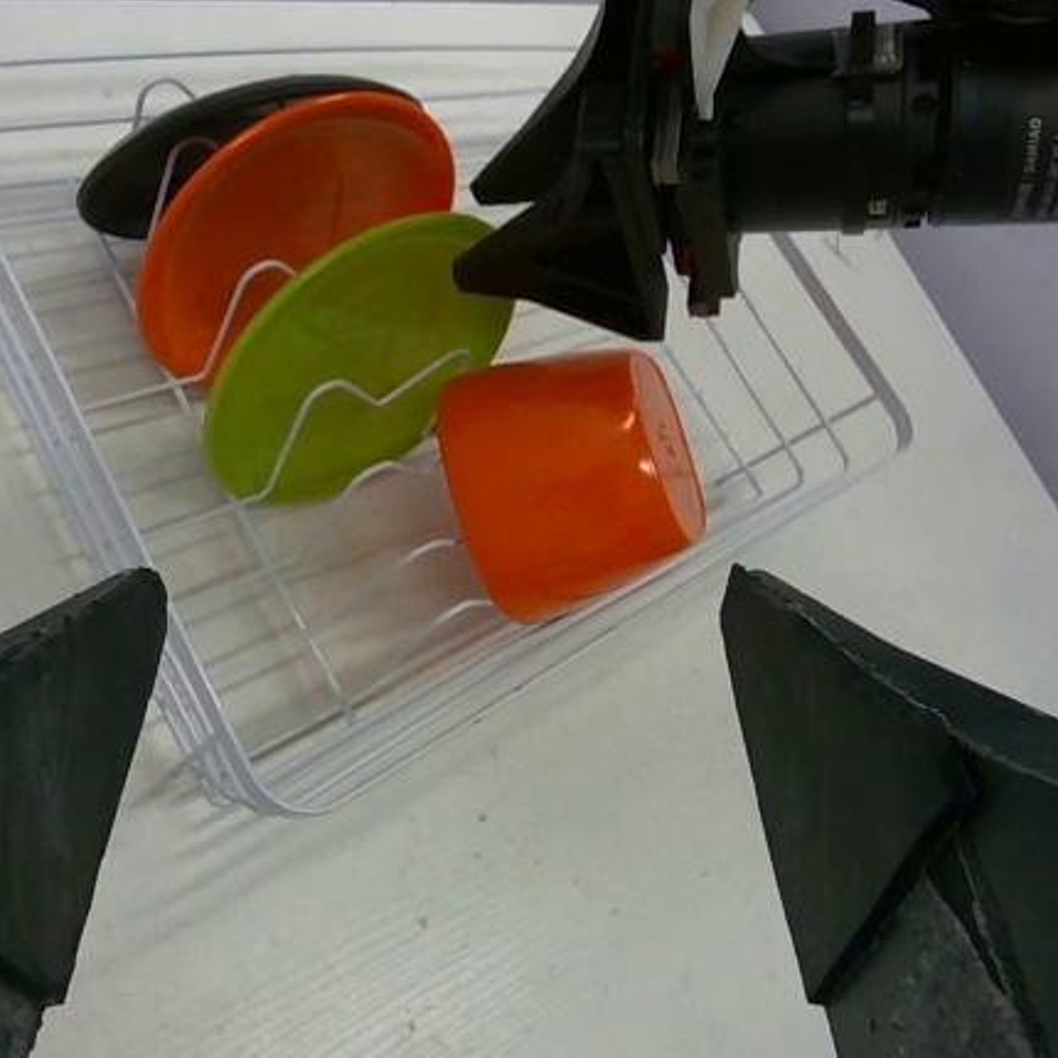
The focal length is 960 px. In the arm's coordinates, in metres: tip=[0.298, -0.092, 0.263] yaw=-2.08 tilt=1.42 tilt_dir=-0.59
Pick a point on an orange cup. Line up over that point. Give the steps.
Orange cup: pixel (572, 468)
Going straight down, the gripper lands at: (118, 880)
Gap right in the image ≈ 0.114 m
Gap up in the image ≈ 0.135 m
Image right, in the arm's axes = (cos(yaw), sin(yaw)) = (cos(-2.08), sin(-2.08)) = (-0.487, -0.873)
Image up, in the arm's axes = (-sin(yaw), cos(yaw)) = (0.873, -0.487)
Move = gap right × image right + gap up × image up = 0.114 × (-0.487, -0.873) + 0.135 × (0.873, -0.487) = (0.062, -0.165) m
Target = tip + move = (0.298, -0.092) + (0.062, -0.165) = (0.360, -0.257) m
Length of the move = √(0.062² + (-0.165)²) = 0.176 m
Lined up before the move (within 0.02 m)? 0.176 ≥ 0.02, so no
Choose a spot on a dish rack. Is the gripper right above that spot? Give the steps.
Dish rack: pixel (340, 640)
Going straight down, the gripper lands at: (118, 880)
Gap right in the image ≈ 0.073 m
Gap up in the image ≈ 0.103 m
Image right, in the arm's axes = (cos(yaw), sin(yaw)) = (cos(-2.08), sin(-2.08)) = (-0.487, -0.873)
Image up, in the arm's axes = (-sin(yaw), cos(yaw)) = (0.873, -0.487)
Move = gap right × image right + gap up × image up = 0.073 × (-0.487, -0.873) + 0.103 × (0.873, -0.487) = (0.054, -0.114) m
Target = tip + move = (0.298, -0.092) + (0.054, -0.114) = (0.352, -0.206) m
Length of the move = √(0.054² + (-0.114)²) = 0.126 m
Lined up (within 0.02 m)? 0.126 ≥ 0.02, so no
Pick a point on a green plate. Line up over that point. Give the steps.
Green plate: pixel (375, 313)
Going straight down, the gripper lands at: (118, 880)
Gap right in the image ≈ 0.035 m
Gap up in the image ≈ 0.183 m
Image right, in the arm's axes = (cos(yaw), sin(yaw)) = (cos(-2.08), sin(-2.08)) = (-0.487, -0.873)
Image up, in the arm's axes = (-sin(yaw), cos(yaw)) = (0.873, -0.487)
Move = gap right × image right + gap up × image up = 0.035 × (-0.487, -0.873) + 0.183 × (0.873, -0.487) = (0.143, -0.120) m
Target = tip + move = (0.298, -0.092) + (0.143, -0.120) = (0.441, -0.212) m
Length of the move = √(0.143² + (-0.120)²) = 0.187 m
Lined up before the move (within 0.02 m)? 0.187 ≥ 0.02, so no
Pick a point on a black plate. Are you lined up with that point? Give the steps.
Black plate: pixel (116, 198)
Going straight down, the gripper lands at: (118, 880)
Gap right in the image ≈ -0.061 m
Gap up in the image ≈ 0.230 m
Image right, in the arm's axes = (cos(yaw), sin(yaw)) = (cos(-2.08), sin(-2.08)) = (-0.487, -0.873)
Image up, in the arm's axes = (-sin(yaw), cos(yaw)) = (0.873, -0.487)
Move = gap right × image right + gap up × image up = -0.061 × (-0.487, -0.873) + 0.230 × (0.873, -0.487) = (0.230, -0.059) m
Target = tip + move = (0.298, -0.092) + (0.230, -0.059) = (0.528, -0.151) m
Length of the move = √(0.230² + (-0.059)²) = 0.237 m
Lined up (within 0.02 m)? 0.237 ≥ 0.02, so no
